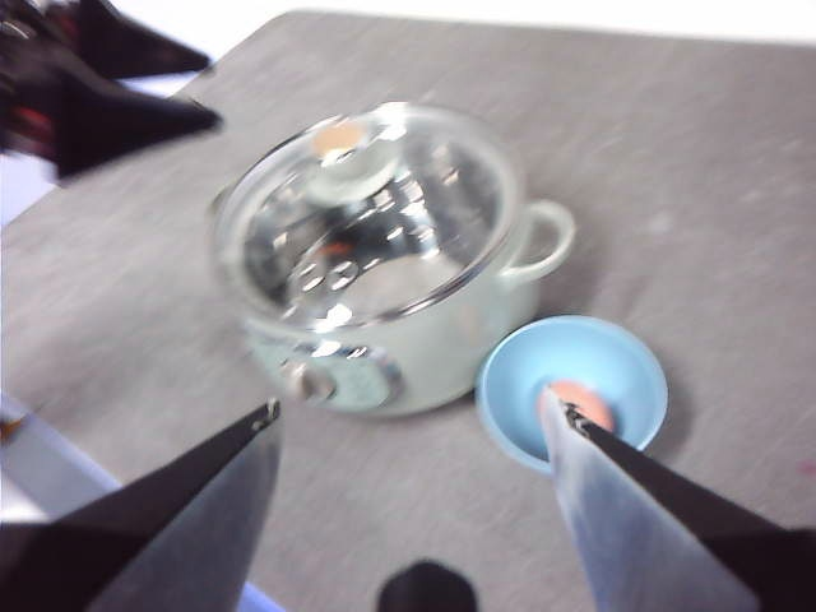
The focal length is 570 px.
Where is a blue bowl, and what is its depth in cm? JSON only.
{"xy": [631, 351], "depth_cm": 40.0}
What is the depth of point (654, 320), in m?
0.464
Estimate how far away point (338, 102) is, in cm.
77.1
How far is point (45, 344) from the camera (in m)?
0.595
